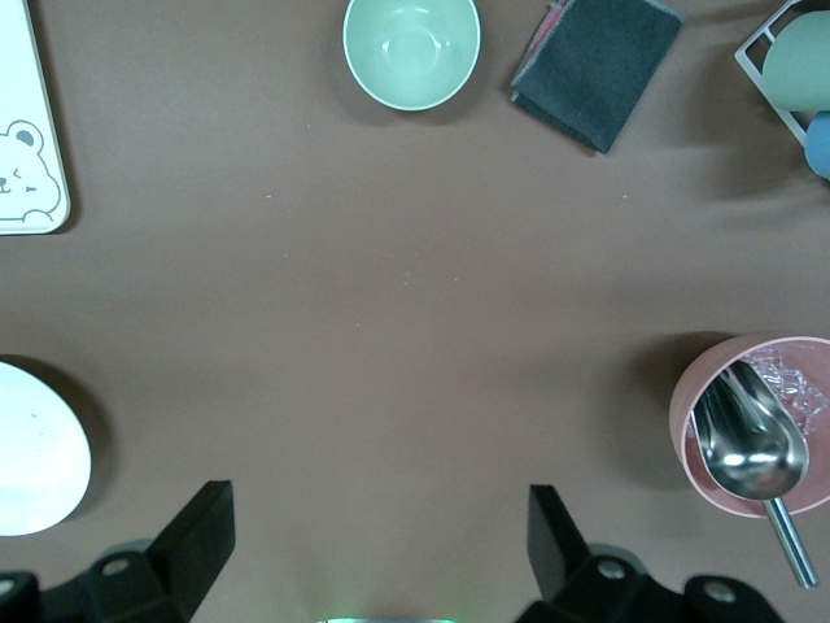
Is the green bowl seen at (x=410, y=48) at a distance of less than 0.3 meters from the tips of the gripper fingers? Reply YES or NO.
NO
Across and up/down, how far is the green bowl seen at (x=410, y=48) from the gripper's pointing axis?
0.007 meters to the right, then 0.270 meters up
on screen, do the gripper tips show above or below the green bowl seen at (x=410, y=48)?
below
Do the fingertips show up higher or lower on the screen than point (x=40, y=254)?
lower
